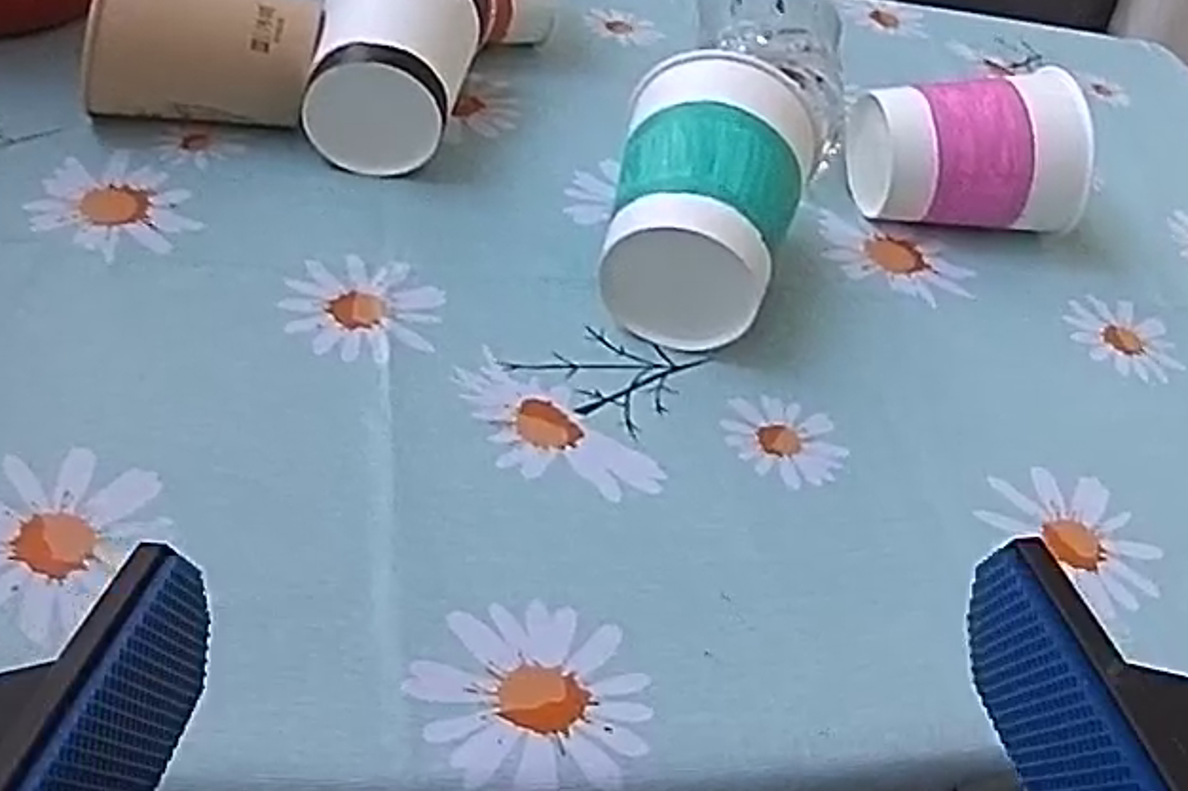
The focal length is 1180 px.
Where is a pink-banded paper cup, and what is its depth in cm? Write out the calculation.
Position in the image: (953, 154)
Endpoints: (969, 78), (969, 226)
Size in the image = 226 − 78 = 148 px
True size ≈ 6.1 cm
Depth = focal length × true size ÷ size in the image = 1180 × 6.1 ÷ 148 = 48.6 cm
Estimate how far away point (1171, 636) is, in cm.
32.1
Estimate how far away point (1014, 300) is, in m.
0.460
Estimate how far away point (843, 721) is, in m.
0.283
